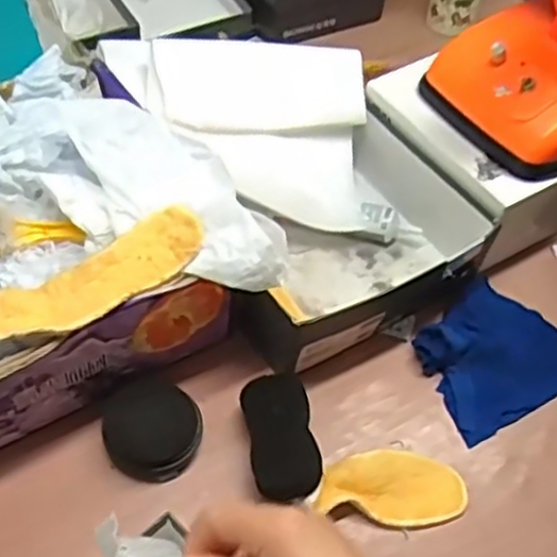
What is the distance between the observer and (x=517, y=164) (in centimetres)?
81.4

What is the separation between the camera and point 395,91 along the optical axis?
0.89 m

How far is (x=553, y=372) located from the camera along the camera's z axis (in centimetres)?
79.3

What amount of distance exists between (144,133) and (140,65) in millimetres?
193

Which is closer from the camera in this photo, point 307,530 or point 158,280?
point 307,530

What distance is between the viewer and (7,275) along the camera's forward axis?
0.67 m

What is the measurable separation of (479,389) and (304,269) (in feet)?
0.74

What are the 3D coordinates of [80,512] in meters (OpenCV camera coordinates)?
(-0.183, 0.215, 0.662)

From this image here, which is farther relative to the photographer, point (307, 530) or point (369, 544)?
point (369, 544)

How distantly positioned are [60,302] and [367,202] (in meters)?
0.41

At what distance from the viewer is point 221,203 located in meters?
0.69

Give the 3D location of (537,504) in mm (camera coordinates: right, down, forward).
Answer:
(236, 208, 696)

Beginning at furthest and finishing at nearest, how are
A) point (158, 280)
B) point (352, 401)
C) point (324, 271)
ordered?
point (324, 271)
point (352, 401)
point (158, 280)

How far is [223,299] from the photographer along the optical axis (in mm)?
732

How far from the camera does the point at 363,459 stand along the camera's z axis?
690 mm

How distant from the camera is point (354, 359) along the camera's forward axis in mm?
786

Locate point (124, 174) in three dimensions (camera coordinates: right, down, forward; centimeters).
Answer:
(-14.1, -9.2, 70.3)

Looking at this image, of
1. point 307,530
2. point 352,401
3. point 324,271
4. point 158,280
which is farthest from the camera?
point 324,271

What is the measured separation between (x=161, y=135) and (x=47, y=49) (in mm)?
184

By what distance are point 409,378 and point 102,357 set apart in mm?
321

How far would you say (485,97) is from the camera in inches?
32.71

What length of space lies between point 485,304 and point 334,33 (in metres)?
0.52
